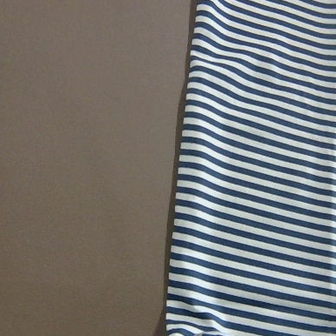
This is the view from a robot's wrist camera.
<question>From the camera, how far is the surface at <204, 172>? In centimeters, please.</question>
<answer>Estimated at 19.9 centimeters.</answer>
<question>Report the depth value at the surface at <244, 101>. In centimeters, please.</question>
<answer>21.5 centimeters from the camera.</answer>
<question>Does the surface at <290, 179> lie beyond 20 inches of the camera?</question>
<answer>no</answer>
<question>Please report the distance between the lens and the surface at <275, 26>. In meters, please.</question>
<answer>Looks like 0.228 meters.</answer>
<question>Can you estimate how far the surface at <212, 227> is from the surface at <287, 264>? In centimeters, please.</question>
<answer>About 4.3 centimeters.</answer>
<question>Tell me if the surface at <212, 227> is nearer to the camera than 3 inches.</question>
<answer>no</answer>
